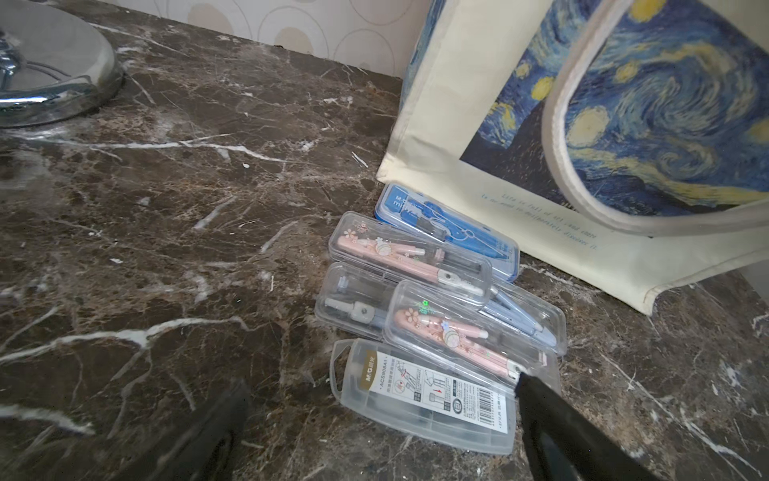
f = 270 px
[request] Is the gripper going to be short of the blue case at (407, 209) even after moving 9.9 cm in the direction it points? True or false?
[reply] True
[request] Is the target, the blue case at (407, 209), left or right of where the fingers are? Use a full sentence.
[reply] Horizontally, the blue case at (407, 209) is offset from the gripper to the right.
